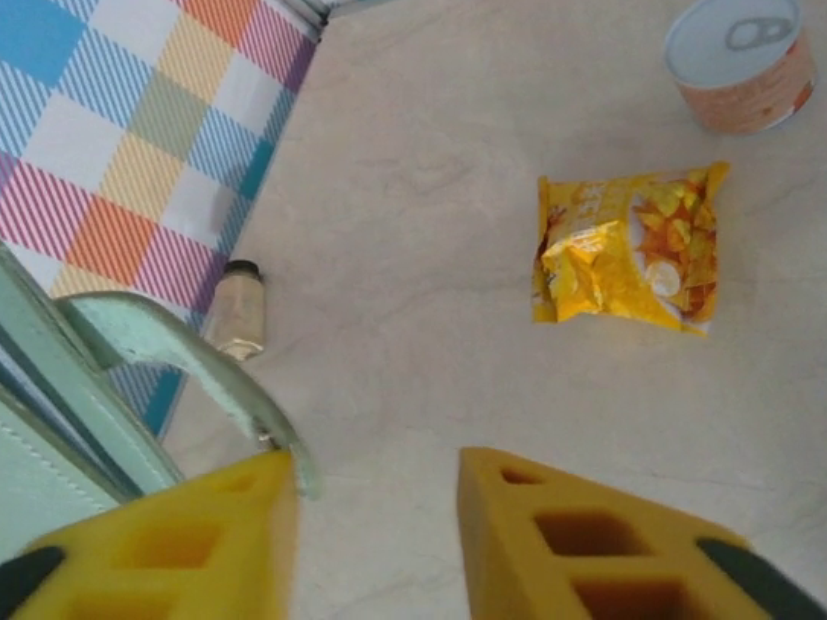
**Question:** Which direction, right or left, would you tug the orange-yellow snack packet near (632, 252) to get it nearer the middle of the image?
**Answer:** left

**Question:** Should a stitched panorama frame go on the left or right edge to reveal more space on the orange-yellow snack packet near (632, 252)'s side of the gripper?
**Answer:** right

